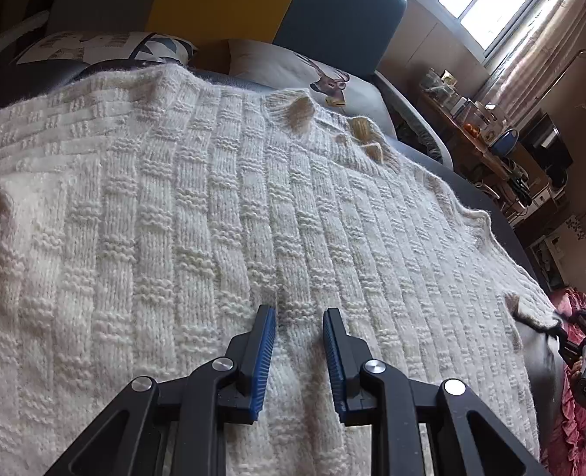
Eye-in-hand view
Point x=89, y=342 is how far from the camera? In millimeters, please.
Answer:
72 mm
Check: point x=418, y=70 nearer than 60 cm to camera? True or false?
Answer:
false
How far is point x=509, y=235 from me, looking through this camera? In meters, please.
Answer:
0.474 m
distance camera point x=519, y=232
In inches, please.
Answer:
78.7 in
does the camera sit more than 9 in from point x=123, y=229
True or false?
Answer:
false
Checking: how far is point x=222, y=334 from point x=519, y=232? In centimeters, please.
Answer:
301.2 cm
